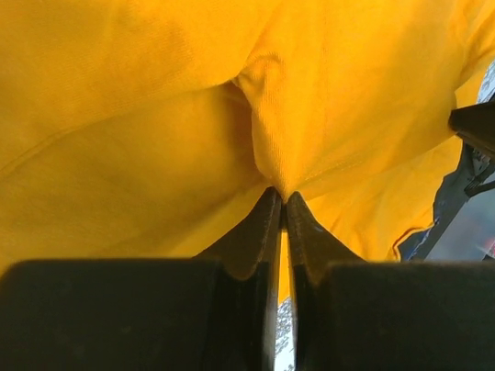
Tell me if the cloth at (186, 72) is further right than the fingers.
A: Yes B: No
B
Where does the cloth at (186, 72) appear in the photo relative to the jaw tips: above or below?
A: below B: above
B
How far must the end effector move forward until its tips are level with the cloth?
6 mm.
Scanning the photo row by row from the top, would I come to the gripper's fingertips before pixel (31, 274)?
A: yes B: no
A
